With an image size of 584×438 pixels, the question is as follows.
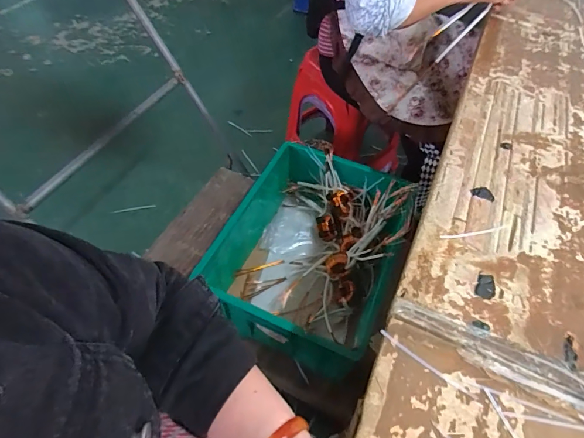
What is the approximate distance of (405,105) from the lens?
3.368 ft

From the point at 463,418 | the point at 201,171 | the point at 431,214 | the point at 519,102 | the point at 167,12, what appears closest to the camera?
the point at 463,418

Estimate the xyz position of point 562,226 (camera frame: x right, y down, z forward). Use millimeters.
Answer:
(377, 11, 519)

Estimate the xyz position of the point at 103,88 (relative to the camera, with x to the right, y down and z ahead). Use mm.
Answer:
(-1104, -763, 2171)

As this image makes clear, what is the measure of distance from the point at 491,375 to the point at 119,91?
236.1 cm

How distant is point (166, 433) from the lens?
41.6 cm

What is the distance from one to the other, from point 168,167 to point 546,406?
1430 mm

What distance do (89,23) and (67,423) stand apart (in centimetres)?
280.7

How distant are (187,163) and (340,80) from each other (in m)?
0.754

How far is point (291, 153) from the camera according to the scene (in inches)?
46.88

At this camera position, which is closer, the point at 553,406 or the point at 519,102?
the point at 553,406

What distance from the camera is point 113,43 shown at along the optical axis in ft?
7.222

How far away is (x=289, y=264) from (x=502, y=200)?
0.675m

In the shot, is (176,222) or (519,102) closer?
(519,102)

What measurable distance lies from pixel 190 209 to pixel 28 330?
1112 mm

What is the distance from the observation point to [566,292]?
18.04 inches

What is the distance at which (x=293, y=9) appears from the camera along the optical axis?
96.54 inches

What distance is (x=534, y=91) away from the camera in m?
0.712

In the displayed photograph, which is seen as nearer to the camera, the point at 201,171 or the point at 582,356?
the point at 582,356

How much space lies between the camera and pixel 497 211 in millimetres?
532

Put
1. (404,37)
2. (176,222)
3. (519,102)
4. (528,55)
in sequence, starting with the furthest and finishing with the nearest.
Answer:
(176,222) > (404,37) > (528,55) > (519,102)

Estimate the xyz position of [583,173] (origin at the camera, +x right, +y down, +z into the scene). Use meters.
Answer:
(0.460, -0.072, 0.586)

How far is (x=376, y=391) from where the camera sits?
38.9 centimetres
